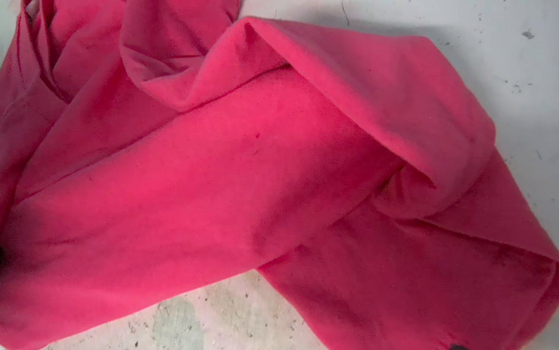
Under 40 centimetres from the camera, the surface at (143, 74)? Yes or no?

yes

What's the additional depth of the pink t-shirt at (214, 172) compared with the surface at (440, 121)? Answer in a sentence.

Relative to the surface at (440, 121), the pink t-shirt at (214, 172) is further back by 3.1 centimetres.

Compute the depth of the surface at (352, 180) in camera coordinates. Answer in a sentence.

The depth of the surface at (352, 180) is 17.0 centimetres.

